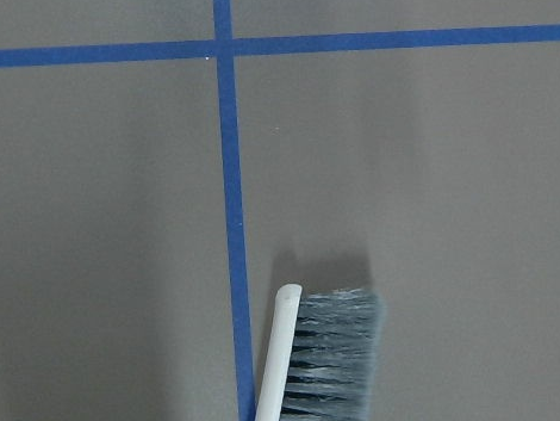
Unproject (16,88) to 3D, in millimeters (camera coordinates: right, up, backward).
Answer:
(-148, 68, -313)

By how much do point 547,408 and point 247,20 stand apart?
292 mm

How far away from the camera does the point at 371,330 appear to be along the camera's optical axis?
308 millimetres

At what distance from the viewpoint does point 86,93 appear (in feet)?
1.032

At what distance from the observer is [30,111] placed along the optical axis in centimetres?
31.3

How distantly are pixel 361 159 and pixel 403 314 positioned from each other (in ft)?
0.311

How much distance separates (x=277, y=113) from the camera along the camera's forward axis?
1.051 feet

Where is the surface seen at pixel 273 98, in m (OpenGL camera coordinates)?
(-0.004, 0.065, -0.320)

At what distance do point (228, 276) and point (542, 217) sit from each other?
0.630ft

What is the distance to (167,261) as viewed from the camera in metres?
0.318

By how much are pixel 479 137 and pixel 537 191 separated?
4.9cm

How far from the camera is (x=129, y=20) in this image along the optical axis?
31.5 centimetres

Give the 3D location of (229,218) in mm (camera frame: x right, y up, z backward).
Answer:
(-29, -5, -319)

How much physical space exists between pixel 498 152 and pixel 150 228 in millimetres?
211

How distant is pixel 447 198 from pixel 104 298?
8.14 inches

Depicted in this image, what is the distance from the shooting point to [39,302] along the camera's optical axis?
31.4 centimetres

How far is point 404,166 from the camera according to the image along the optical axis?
1.064ft

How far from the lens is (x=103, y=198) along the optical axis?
31.5 centimetres
